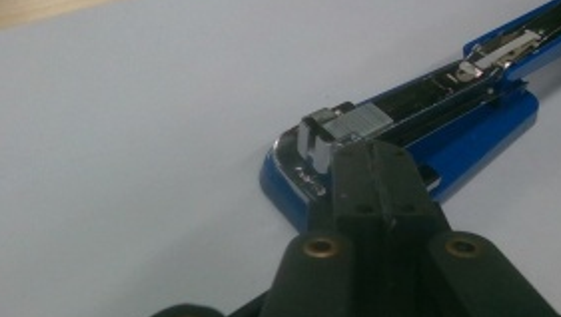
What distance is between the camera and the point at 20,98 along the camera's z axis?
20.7cm

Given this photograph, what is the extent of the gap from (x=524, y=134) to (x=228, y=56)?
15.2 centimetres

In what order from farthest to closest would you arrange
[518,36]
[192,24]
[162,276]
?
[192,24] > [518,36] > [162,276]

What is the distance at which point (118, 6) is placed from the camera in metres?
0.262

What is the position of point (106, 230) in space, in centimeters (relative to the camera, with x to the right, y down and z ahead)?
(-6.1, 2.5, 16.0)

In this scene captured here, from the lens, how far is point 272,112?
7.94 inches

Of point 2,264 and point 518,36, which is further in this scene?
point 518,36

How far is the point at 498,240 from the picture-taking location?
0.155 m

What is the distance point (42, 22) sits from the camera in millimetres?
248

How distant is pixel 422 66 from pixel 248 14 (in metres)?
0.107

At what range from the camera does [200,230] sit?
16.0cm

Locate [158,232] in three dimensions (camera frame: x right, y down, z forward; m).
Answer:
(-0.042, 0.026, 0.159)

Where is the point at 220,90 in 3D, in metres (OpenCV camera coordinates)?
(-0.028, -0.033, 0.212)

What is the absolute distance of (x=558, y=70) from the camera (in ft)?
0.748

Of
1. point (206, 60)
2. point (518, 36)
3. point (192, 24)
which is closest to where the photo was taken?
point (518, 36)

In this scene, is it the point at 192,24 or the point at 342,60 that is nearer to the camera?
the point at 342,60

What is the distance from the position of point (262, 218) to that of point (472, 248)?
102mm

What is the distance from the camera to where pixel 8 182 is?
17.4 centimetres

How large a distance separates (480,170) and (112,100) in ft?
0.547

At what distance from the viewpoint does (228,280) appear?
146 mm

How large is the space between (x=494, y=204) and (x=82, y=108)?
7.15 inches

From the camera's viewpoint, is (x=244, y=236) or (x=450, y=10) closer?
(x=244, y=236)

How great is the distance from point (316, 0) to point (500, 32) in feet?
0.396
